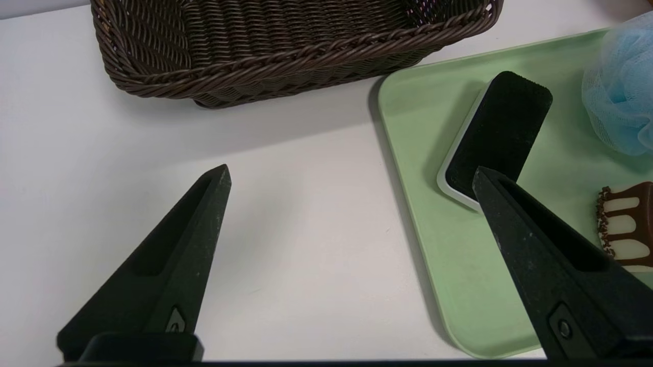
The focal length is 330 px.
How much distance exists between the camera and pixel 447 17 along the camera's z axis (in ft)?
0.939

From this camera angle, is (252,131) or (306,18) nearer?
(252,131)

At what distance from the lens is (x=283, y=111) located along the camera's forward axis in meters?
0.330

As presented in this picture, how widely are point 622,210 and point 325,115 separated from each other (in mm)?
271

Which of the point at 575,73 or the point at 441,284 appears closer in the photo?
the point at 441,284

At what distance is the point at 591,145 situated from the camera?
31.6 centimetres

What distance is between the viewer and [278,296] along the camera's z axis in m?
0.282

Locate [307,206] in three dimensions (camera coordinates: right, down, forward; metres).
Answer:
(-0.017, 0.019, 0.303)

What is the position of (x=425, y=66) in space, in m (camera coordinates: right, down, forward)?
(0.100, -0.120, 0.328)

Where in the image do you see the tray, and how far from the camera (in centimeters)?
(459,285), 28.2 centimeters

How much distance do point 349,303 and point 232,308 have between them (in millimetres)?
100

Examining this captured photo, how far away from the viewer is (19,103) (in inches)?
13.16

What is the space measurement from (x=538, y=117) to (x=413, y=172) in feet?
0.390

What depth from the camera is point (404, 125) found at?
32.2 centimetres

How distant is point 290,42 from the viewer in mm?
339

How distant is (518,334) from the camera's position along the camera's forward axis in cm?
27.1

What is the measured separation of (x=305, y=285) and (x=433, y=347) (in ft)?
0.386

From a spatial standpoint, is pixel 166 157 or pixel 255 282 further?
pixel 166 157
